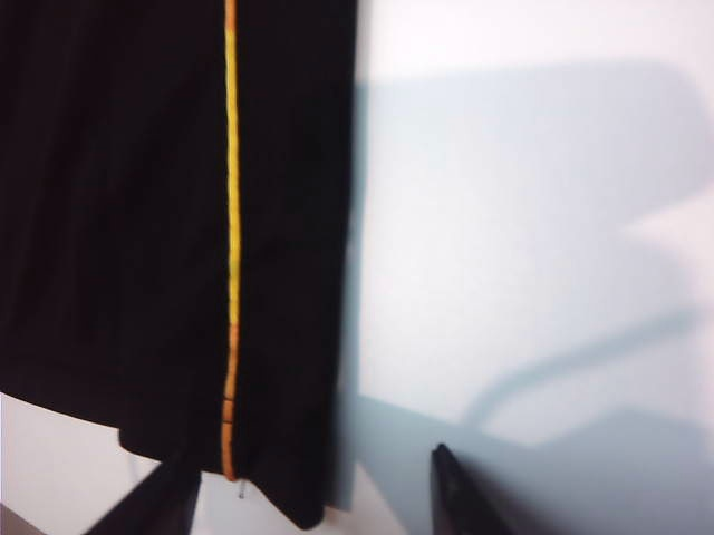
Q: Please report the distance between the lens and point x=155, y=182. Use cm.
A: Roughly 15.7 centimeters.
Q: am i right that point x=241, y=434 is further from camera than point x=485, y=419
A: Yes.
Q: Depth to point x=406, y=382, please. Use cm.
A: Roughly 11.8 centimeters.
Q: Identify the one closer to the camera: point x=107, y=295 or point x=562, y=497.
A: Point x=562, y=497.
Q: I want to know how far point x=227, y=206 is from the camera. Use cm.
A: Roughly 14.0 centimeters.
